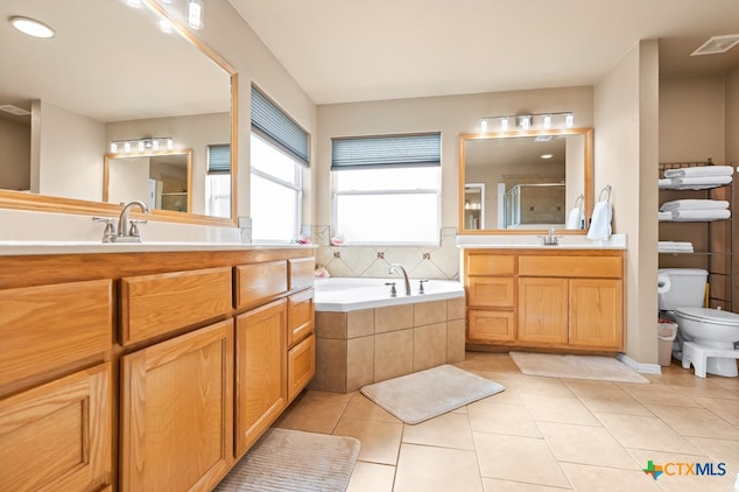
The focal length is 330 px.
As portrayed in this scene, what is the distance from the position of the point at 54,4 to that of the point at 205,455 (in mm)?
1602

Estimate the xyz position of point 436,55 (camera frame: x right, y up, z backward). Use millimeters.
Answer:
(516, 1474, -2572)

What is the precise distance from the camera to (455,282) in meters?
3.06

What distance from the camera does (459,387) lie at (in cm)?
206

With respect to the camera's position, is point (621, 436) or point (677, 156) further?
point (677, 156)

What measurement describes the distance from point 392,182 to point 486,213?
992 mm

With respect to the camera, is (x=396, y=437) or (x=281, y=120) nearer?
(x=396, y=437)

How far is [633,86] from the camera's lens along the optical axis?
2.44 meters

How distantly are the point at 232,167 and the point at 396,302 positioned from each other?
4.40 feet

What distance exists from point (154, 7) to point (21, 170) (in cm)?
94

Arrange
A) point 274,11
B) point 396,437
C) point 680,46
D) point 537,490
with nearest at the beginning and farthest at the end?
point 537,490
point 396,437
point 274,11
point 680,46

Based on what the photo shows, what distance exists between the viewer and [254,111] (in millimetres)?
2337

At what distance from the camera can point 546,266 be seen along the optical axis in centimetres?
265

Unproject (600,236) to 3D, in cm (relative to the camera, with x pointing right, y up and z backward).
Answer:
(188, 8, -271)

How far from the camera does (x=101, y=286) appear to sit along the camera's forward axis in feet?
2.40

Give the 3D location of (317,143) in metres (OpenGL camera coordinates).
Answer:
(-0.54, 1.06, -3.46)

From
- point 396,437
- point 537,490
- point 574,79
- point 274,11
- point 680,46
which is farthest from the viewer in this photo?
point 574,79

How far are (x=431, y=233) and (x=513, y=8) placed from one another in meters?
1.89

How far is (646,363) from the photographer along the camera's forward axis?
237 centimetres

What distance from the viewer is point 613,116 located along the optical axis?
2702 millimetres

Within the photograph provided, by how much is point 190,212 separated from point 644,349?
3115 millimetres

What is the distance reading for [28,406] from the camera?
593 mm

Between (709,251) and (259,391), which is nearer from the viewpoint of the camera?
(259,391)
